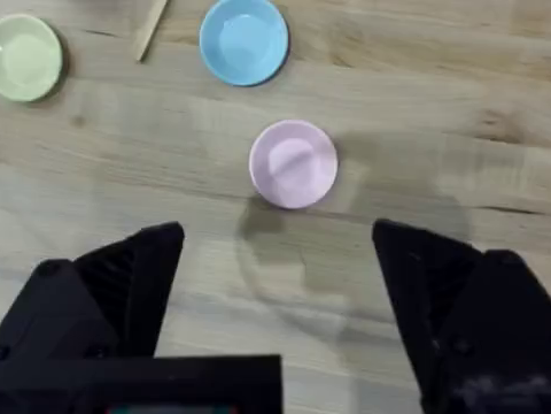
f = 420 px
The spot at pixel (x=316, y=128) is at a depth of 14 inches.
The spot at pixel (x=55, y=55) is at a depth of 15 inches.
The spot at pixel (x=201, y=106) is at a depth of 15 inches.
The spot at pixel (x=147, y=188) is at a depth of 16 inches.
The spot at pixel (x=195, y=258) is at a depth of 16 inches.
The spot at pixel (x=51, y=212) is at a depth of 16 inches.
